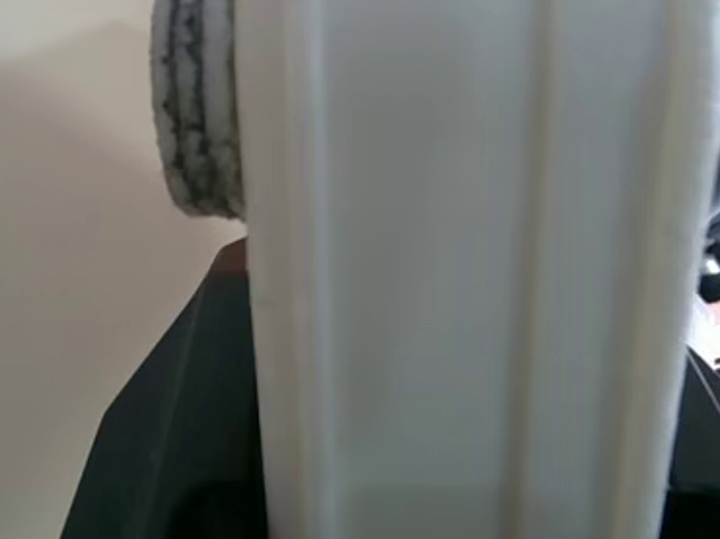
Prompt: How far is pixel (x=174, y=92) from where the picture was taken? In centimetres, please. Tell me briefly.
Response: From the lens, pixel (x=174, y=92) is about 6.2 cm away.

Prompt: How far is the box near (x=466, y=218) from where the picture was taken? In centimetres, please. Tell me briefly.
Response: From the lens, the box near (x=466, y=218) is about 5.8 cm away.

Prompt: How far is pixel (x=446, y=248) from where the picture was taken? In centimetres, please. Tell me briefly.
Response: From the lens, pixel (x=446, y=248) is about 5.8 cm away.

Prompt: How far is pixel (x=238, y=156) from where the picture was taken? In centimetres, please. Tell me briefly.
Response: From the lens, pixel (x=238, y=156) is about 6.3 cm away.

Prompt: How far is pixel (x=440, y=427) from where the picture was taken? In centimetres, please. Tell me briefly.
Response: From the lens, pixel (x=440, y=427) is about 6.0 cm away.

Prompt: How far is pixel (x=162, y=360) from where the picture was taken? In centimetres, please. Tell me briefly.
Response: From the lens, pixel (x=162, y=360) is about 7.2 cm away.

Prompt: Pixel (x=106, y=466) is how far from the camera? In centimetres, please. Tell me briefly.
Response: Pixel (x=106, y=466) lies at roughly 6.4 cm from the camera.

Prompt: What distance separates the box near (x=466, y=218) from pixel (x=106, y=466)? In centimetres, please. Tell me briefly.
Response: The distance separating the box near (x=466, y=218) and pixel (x=106, y=466) is roughly 3.6 cm.

